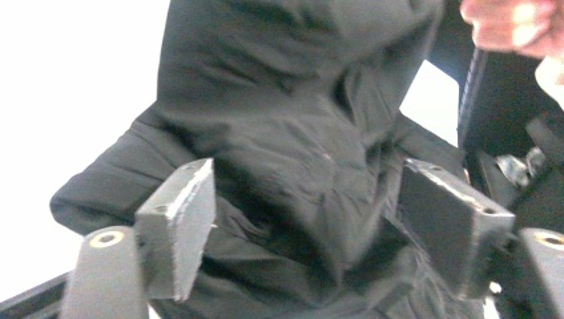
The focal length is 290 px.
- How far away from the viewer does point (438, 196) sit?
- Approx. 3.1 inches.
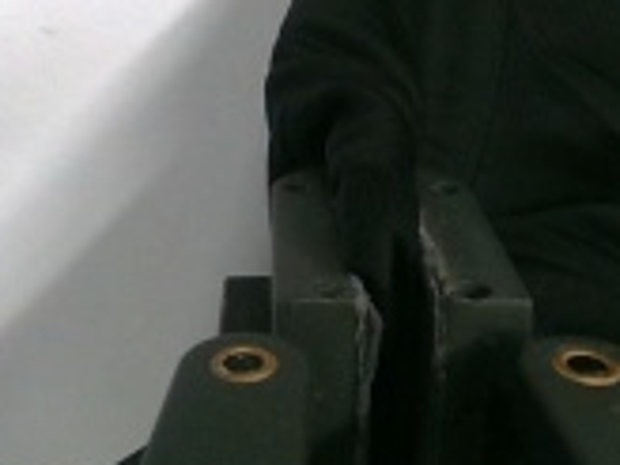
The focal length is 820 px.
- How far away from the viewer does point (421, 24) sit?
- Approx. 6.9 inches.
